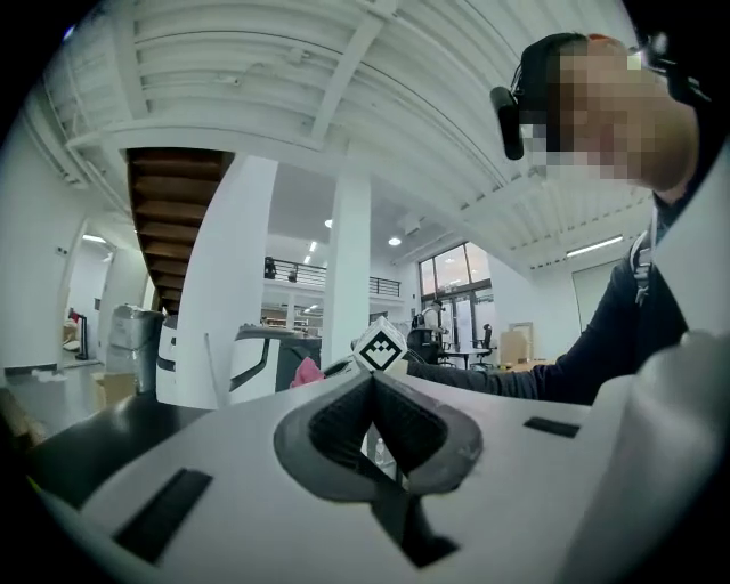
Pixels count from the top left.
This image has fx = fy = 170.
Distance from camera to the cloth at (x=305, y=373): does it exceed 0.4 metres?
No
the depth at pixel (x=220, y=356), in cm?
111.2
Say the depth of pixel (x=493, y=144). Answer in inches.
43.3
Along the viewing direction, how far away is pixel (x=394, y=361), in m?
0.247
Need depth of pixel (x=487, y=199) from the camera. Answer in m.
1.731
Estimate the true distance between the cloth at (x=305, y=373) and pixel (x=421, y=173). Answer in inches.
79.0
